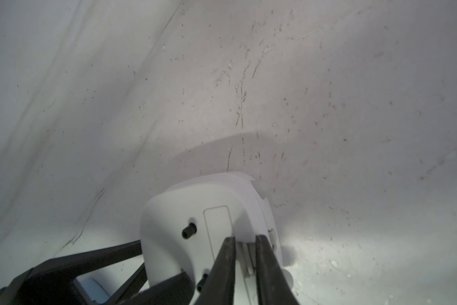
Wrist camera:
What's the approach distance from the fingertips to the small black knob at (189, 231)?

Still 0.3 inches.

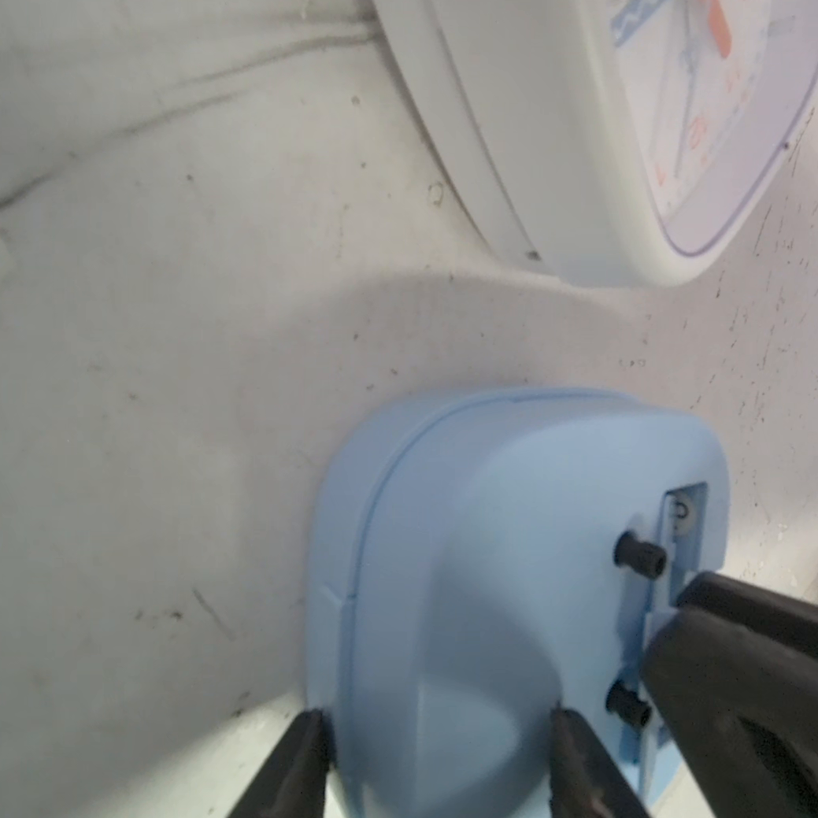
What's the approach distance from the fingertips to the white clock?

Still 1.0 inches.

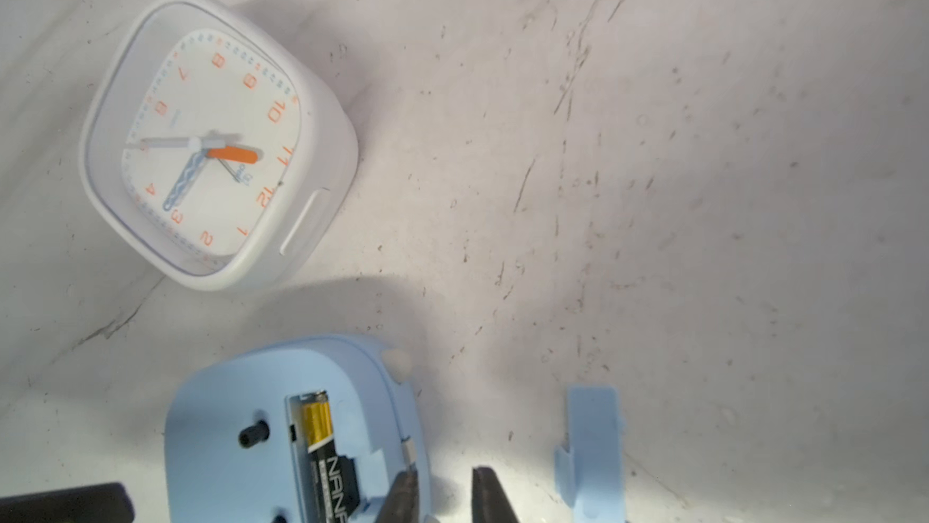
What's the approach distance from the fingertips to the white clock?

Still 3.1 inches.

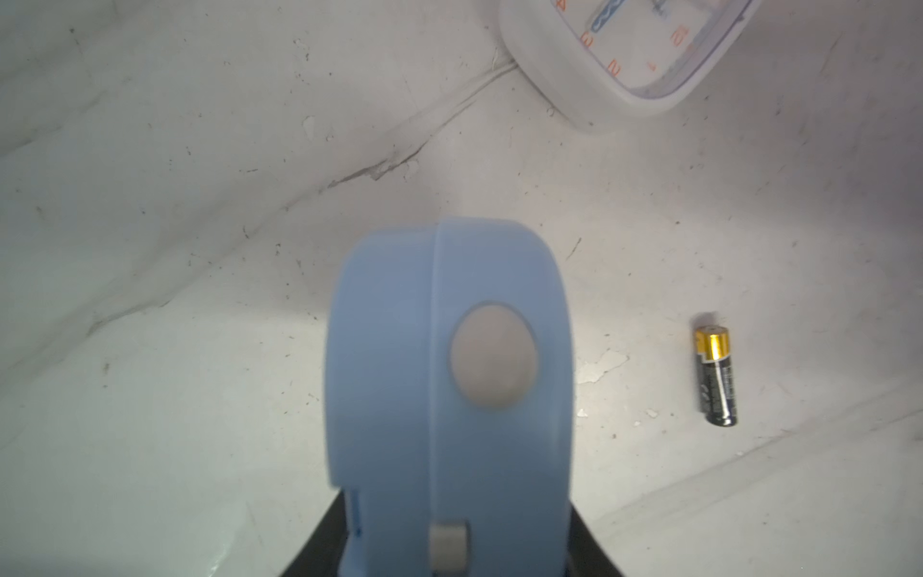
What's the approach distance from the fingertips to the white alarm?

Still 3.8 inches.

